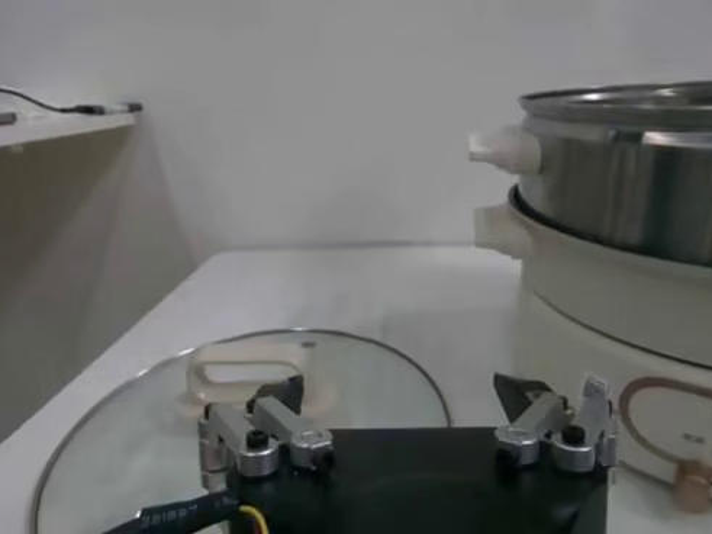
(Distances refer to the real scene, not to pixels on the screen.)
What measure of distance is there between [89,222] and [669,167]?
0.790 metres

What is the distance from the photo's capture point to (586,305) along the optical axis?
0.285 meters

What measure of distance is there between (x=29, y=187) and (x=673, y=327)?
860mm

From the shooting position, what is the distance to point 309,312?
536 millimetres

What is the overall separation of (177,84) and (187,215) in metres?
0.188

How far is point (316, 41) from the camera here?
2.073 feet

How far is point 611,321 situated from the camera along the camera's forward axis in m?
0.272

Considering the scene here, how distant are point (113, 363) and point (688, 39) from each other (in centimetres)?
74.8

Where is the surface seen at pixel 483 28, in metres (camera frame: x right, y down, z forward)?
(0.162, -0.302, 0.598)

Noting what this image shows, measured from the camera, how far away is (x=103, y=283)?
2.639ft

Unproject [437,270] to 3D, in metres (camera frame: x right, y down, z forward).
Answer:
(0.107, 0.005, 0.623)

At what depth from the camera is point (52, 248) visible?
0.790 m

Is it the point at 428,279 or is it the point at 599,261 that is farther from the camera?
the point at 428,279

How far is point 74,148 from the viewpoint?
0.725 metres

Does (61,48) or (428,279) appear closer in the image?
(428,279)

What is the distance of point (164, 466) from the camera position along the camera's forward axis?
0.331m

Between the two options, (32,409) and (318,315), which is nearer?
(318,315)

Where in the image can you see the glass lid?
(125, 434)
